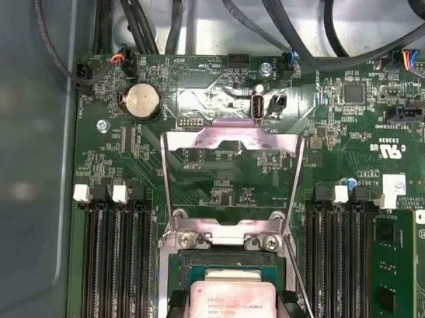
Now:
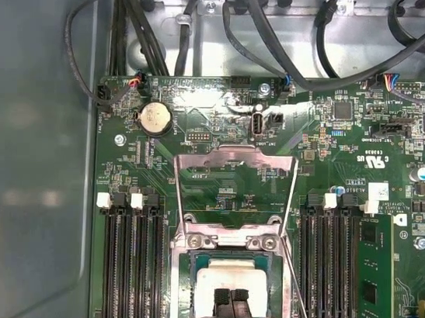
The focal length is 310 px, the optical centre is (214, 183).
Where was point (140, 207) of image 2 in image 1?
[123, 201]
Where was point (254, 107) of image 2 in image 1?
[254, 89]
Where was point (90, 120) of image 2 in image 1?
[69, 103]
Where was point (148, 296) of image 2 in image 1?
[133, 303]
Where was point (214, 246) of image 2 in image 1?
[207, 245]
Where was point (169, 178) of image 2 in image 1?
[158, 168]
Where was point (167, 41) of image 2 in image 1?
[157, 18]
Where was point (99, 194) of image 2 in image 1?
[77, 185]
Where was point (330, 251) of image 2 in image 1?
[340, 252]
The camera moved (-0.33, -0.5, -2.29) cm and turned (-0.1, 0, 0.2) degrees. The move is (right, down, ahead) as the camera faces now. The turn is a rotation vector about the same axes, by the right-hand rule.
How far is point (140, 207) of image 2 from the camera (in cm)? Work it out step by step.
Same point in image 1: (123, 201)
Lens distortion: small
With the camera's turn undone = (123, 201) rotated by (0.1, 0, -0.2) degrees = (123, 201)
Disparity in x = 123 - 140 = -17 px
Pixels from centre = 123 - 214 = -91 px
Depth = (focal length · move right - pixels from centre · move ahead) / disparity = (310 · (-0.33) - (-91) · (-2.29)) / (-17) = (-102.3 - 208.39) / (-17) = -310.69 / (-17) = 18.3 cm
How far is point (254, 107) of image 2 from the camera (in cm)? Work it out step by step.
Same point in image 1: (254, 89)
Lens distortion: small
With the camera's turn undone = (254, 89) rotated by (0.1, 0, -0.2) degrees = (254, 88)
Disparity in y = 88 - 107 = -19 px
Pixels from centre = 88 - 183 = -95 px
Depth = (focal length · move down - pixels from centre · move ahead) / disparity = (310 · (-0.5) - (-95) · (-2.29)) / (-19) = (-155 - 217.55) / (-19) = -372.55 / (-19) = 19.6 cm
